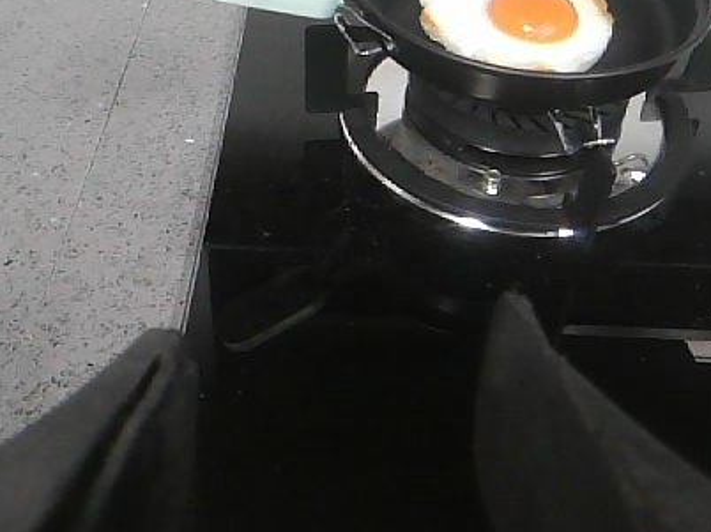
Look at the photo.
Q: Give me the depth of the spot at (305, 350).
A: 350 mm
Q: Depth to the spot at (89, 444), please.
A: 88 mm
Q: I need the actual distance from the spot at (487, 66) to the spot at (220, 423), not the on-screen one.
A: 169 mm
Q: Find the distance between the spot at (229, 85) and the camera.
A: 474 mm
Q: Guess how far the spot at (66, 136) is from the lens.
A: 437 mm
